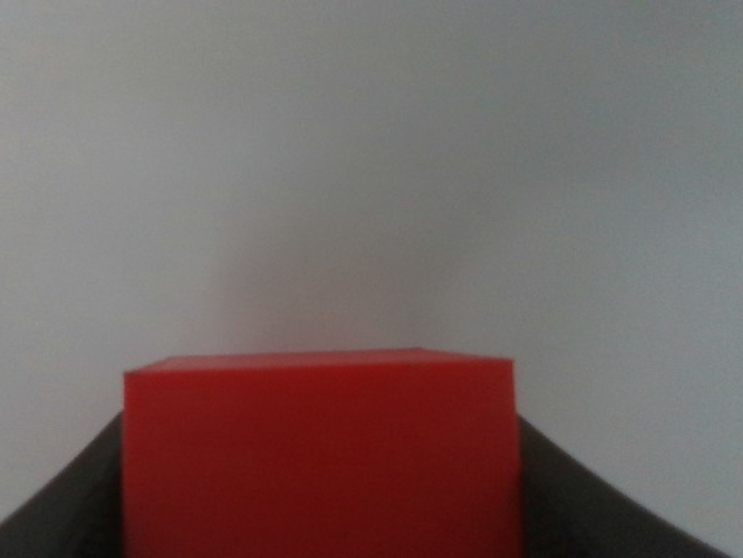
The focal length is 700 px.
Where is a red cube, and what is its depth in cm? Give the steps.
Position in the image: (315, 454)
Opposite edges: (124, 453), (517, 453)
Size in the image = 517 - 124 = 393 px
Actual size ≈ 5.3 cm
Depth = focal length · actual size / size in the image = 700 · 5.3 / 393 = 9.4 cm
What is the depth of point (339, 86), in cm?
16.2
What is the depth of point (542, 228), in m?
0.169
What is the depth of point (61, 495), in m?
0.087
